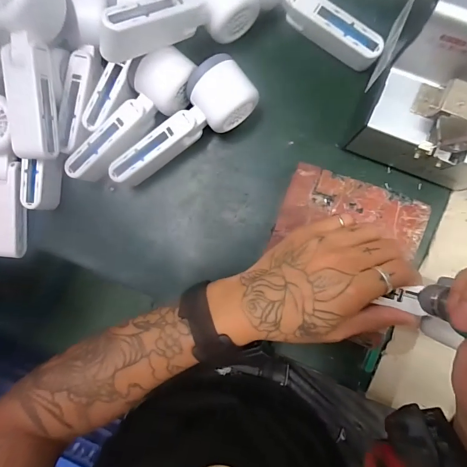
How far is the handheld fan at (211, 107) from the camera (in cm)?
35.6
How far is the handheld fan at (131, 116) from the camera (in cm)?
35.7
